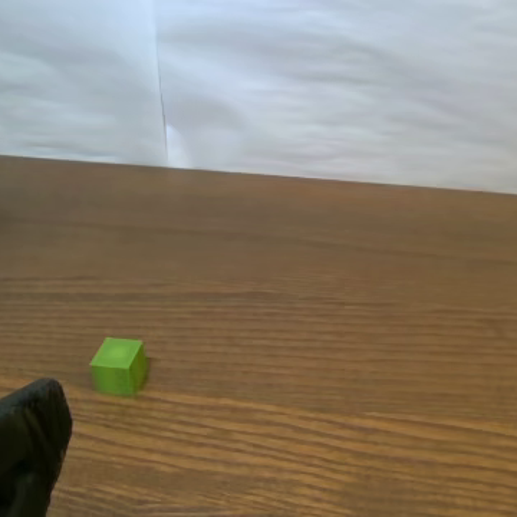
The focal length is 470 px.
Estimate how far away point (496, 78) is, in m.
0.547
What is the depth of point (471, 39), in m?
0.527
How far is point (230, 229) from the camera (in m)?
0.512
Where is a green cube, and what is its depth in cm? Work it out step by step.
Position in the image: (121, 361)
Edge pixels: (116, 394), (121, 338)
Apparent span = √((121 − 116)² + (394 − 338)²) = 56 px
True span ≈ 3.7 cm
Distance = focal length × true span ÷ apparent span = 470 × 3.7 ÷ 56 = 31.1 cm
